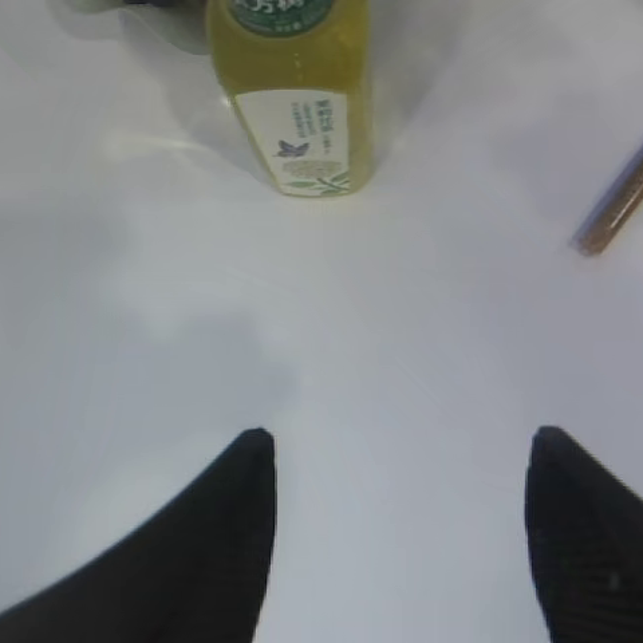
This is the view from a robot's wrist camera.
1. Tell me: which way should the gripper move sideways to line up with the bottle near (x=290, y=56), left or right?
1: left
2: right
1
2. moving the gripper 7 centimeters forward: do the fingertips end up short of the bottle near (x=290, y=56)?
1: No
2: Yes
2
